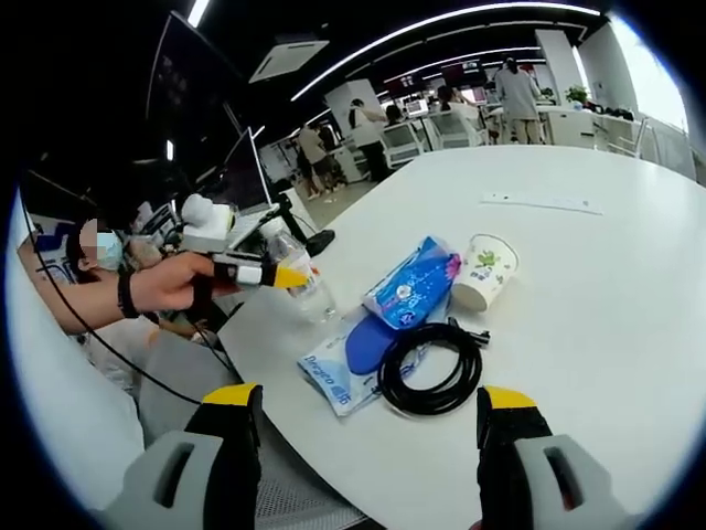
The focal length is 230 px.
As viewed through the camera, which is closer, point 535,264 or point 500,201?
point 535,264

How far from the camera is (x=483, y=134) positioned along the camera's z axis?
210.8 cm

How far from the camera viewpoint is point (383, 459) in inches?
7.01

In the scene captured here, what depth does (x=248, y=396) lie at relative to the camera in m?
0.084

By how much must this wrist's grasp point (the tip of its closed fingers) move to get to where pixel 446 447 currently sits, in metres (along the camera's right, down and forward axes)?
(0.066, 0.103, 0.037)

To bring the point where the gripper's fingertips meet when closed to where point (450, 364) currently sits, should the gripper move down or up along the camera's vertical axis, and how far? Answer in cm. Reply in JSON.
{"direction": "down", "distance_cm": 4.0}

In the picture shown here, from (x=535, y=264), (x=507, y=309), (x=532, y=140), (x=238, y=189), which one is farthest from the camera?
(x=532, y=140)

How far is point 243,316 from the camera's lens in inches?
20.32

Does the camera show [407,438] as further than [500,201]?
No

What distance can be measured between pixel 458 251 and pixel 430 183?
1.259 feet

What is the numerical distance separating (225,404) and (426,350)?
0.228 meters

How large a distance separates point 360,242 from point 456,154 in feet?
2.238

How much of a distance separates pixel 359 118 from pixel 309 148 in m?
1.357

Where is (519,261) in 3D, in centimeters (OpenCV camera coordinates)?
(23.5, -2.5, 29.6)

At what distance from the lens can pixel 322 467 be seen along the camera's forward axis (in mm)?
189

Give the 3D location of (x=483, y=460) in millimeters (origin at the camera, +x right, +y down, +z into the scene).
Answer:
(44, 67, 57)

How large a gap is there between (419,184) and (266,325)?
60.3 cm

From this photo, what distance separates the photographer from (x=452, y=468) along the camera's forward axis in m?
0.146

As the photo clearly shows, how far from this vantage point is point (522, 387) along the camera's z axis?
17.4 cm

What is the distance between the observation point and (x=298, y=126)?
13.764ft

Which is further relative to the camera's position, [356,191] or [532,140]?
[356,191]

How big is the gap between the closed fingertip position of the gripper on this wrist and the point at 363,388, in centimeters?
13.9

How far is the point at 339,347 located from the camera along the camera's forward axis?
0.309m

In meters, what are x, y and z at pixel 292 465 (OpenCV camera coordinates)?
(-0.085, 0.227, 0.205)

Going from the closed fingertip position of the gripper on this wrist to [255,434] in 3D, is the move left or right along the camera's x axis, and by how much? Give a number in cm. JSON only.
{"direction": "left", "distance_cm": 5.5}

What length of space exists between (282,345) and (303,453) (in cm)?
20.1

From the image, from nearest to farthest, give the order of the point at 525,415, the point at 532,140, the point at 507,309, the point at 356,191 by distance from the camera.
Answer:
1. the point at 525,415
2. the point at 507,309
3. the point at 532,140
4. the point at 356,191
